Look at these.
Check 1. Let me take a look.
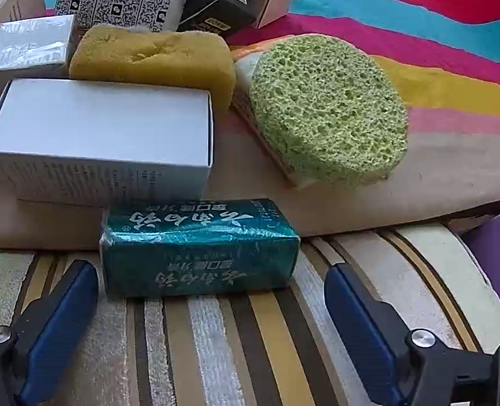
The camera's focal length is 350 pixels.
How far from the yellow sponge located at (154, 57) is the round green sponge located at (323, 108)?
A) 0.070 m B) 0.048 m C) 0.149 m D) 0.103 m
A) 0.070 m
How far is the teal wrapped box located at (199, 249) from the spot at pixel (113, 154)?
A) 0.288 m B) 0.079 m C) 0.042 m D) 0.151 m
C) 0.042 m
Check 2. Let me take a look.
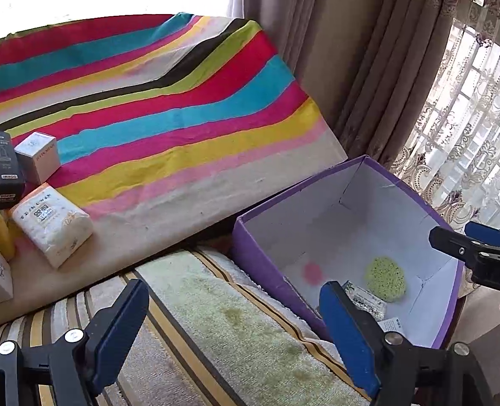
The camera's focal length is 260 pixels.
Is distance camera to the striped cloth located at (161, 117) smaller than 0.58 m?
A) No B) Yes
B) Yes
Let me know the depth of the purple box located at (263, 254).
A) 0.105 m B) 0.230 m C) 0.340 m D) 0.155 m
B) 0.230 m
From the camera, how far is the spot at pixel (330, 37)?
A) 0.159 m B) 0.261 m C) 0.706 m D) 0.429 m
C) 0.706 m
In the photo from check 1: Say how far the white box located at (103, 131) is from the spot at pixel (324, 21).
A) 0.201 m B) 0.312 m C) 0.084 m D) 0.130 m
A) 0.201 m
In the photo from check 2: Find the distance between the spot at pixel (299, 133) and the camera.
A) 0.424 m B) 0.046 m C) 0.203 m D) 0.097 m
A) 0.424 m
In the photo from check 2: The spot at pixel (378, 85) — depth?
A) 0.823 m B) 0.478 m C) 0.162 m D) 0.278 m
A) 0.823 m
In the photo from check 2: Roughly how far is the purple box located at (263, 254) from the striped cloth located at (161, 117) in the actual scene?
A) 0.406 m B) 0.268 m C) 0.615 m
B) 0.268 m
